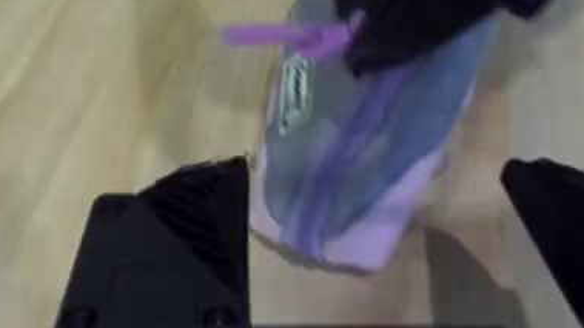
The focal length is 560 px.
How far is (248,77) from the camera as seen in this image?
32.2 cm

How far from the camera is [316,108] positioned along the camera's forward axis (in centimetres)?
23.3

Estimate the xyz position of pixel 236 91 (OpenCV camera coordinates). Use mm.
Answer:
(-32, -41, 317)

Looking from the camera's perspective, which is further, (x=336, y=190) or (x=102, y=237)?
(x=336, y=190)

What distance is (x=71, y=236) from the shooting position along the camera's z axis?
27.0cm

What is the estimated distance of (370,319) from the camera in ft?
0.878

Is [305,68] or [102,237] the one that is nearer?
[102,237]

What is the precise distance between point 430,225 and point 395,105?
98 mm

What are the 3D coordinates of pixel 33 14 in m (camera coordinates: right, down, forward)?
(-0.159, -0.092, 0.329)

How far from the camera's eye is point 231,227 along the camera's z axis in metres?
0.121

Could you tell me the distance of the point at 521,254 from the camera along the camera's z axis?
289mm

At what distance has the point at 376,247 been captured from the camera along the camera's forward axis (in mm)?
261

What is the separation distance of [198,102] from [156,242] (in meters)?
0.209

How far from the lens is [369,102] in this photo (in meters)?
0.214

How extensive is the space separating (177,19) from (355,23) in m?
0.185

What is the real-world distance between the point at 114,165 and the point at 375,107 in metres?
0.147

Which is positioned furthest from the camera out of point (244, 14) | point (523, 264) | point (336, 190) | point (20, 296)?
point (244, 14)

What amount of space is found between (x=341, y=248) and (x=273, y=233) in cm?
3.7

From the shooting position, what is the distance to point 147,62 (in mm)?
321

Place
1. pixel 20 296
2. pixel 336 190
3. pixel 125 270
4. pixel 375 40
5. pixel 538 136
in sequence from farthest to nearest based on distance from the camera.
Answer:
pixel 538 136 → pixel 20 296 → pixel 336 190 → pixel 375 40 → pixel 125 270

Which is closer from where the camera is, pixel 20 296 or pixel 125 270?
pixel 125 270

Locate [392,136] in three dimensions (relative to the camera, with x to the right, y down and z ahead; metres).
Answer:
(0.039, -0.011, 0.223)
